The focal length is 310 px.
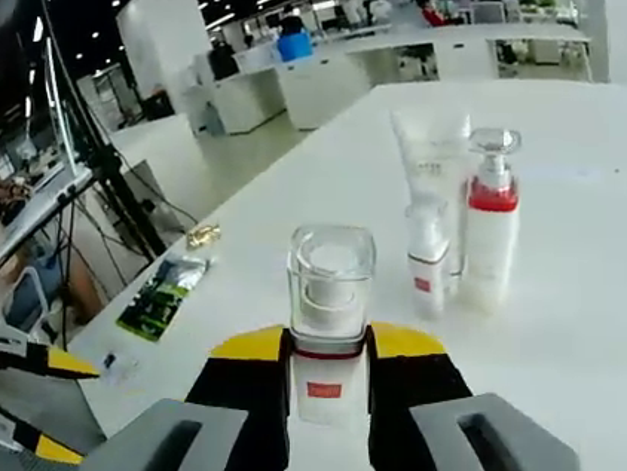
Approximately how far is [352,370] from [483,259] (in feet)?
0.52

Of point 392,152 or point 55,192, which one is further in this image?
point 392,152

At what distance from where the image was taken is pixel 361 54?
2.47 m

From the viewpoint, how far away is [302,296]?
100 mm

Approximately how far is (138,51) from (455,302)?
5.05 meters

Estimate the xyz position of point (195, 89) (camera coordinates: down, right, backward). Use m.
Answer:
(-1.986, -1.690, -3.849)

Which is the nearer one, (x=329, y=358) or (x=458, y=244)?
(x=329, y=358)

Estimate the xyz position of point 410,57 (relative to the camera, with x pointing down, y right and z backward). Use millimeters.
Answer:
(-2096, 1161, -3177)

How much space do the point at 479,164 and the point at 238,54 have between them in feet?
11.84

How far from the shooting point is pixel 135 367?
32.3 centimetres

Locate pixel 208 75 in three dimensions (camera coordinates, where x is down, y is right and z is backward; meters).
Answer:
(-1.978, -1.354, -3.439)

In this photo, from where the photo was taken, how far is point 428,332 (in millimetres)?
270

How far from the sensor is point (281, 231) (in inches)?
18.65

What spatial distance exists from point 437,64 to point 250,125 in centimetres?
242.7

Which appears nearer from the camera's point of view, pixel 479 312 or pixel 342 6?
pixel 479 312

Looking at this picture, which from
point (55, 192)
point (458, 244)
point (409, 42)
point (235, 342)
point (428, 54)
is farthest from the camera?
point (428, 54)

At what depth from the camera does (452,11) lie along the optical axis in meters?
3.18

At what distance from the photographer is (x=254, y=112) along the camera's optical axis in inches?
140.93

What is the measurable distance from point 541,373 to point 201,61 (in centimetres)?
428.0

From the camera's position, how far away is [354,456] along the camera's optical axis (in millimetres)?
200

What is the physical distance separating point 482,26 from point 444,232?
3153 millimetres

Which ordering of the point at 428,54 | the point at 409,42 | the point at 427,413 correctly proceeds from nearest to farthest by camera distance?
the point at 427,413 < the point at 409,42 < the point at 428,54

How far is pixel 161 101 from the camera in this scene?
3.93m
